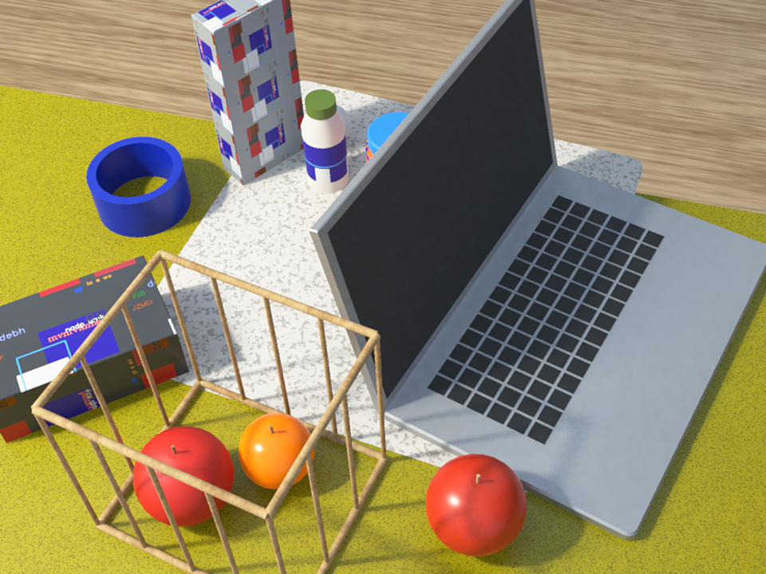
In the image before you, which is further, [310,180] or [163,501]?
[310,180]

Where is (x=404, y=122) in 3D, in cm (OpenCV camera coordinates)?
(1.6, -12.8, 80.4)

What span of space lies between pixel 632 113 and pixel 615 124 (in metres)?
0.050

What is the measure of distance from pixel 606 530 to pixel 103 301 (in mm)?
464

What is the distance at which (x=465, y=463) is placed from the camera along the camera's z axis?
782 mm

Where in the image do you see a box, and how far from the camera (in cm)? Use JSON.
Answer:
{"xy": [251, 83], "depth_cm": 98.6}

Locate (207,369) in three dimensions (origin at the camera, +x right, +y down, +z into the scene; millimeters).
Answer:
(-157, 74, 925)

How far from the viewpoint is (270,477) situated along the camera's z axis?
81.3 cm

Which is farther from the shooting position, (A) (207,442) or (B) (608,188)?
(B) (608,188)

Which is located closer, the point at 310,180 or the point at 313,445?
the point at 313,445

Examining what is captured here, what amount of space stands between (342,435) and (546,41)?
1.600 m

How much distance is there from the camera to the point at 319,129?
99.4 cm

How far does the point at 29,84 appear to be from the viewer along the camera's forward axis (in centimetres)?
224.0

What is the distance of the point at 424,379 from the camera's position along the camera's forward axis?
2.942 feet

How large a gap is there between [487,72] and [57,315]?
0.426m

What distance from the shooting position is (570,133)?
2091 mm

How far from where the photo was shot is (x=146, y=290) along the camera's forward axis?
90.7cm

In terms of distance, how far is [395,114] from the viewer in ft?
3.211
